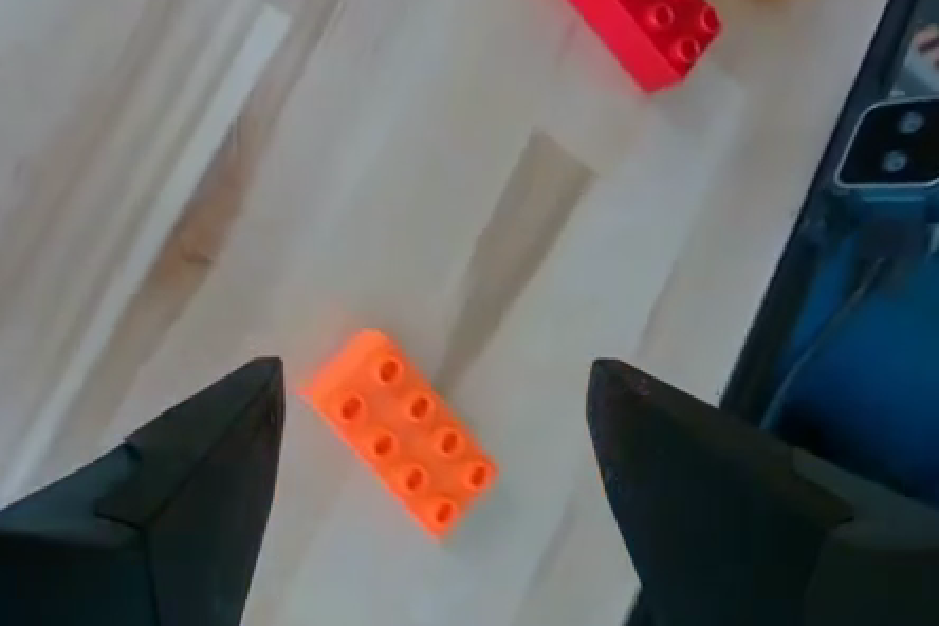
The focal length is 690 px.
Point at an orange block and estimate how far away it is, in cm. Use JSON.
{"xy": [400, 430], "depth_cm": 21.4}
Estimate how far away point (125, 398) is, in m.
0.21
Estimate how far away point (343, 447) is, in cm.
23.8
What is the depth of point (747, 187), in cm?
29.4
